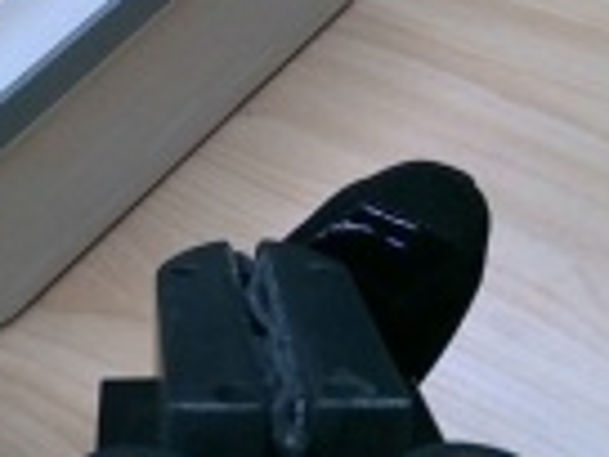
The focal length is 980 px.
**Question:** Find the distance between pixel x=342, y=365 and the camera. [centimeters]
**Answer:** 8.2 cm

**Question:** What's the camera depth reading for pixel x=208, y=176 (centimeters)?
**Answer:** 38.7 cm

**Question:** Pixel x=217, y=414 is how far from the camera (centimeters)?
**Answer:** 7.8 cm

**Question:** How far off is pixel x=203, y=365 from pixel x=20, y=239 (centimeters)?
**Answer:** 26.6 cm

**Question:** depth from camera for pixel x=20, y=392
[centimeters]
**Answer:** 33.5 cm

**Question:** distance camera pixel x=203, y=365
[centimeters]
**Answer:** 8.5 cm

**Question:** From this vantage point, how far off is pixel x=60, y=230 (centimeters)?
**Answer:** 35.0 cm

